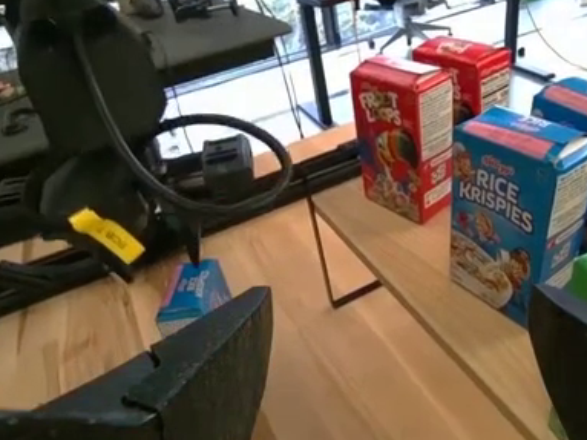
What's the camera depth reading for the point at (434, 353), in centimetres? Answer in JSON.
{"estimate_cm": 48.3}

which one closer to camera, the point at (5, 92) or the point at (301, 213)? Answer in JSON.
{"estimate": "point at (301, 213)"}

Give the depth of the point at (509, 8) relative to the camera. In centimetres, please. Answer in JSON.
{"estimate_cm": 303.2}

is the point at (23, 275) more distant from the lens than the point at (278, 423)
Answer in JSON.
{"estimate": true}

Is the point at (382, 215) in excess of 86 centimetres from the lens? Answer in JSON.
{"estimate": false}

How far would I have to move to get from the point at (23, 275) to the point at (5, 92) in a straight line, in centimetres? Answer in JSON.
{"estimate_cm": 74.5}

